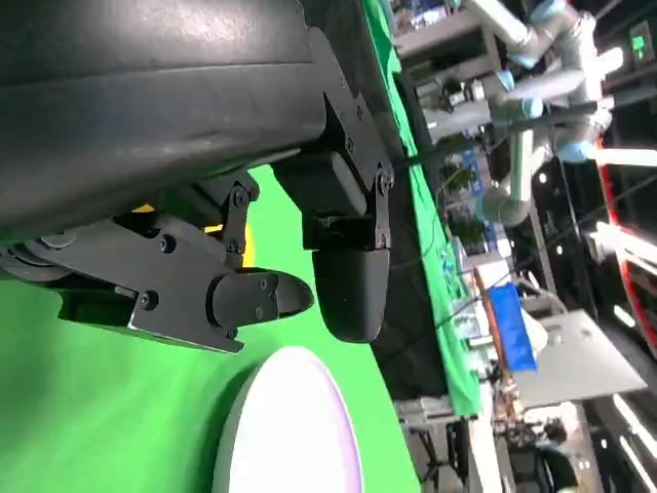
How far away does the plate sit from the point where this was shot? Answer in mm. Write 'null' for anything that's not in the picture.
313 mm
i need the depth for the point at (39, 430)
Answer in mm.
149 mm
Now determine: the point at (11, 396) or the point at (537, 269), which is farther from the camera?
The point at (537, 269)
